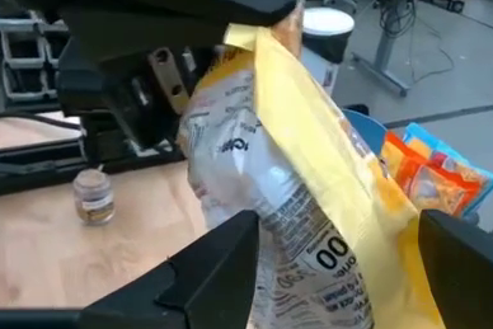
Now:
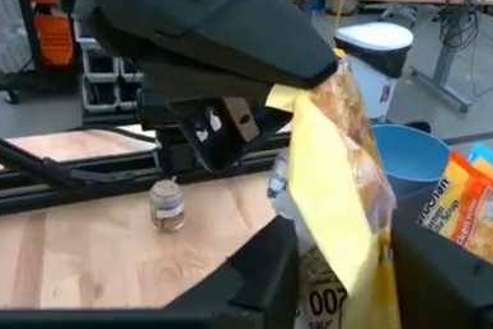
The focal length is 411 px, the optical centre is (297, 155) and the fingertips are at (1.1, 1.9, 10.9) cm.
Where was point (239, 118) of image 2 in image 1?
[170, 88]
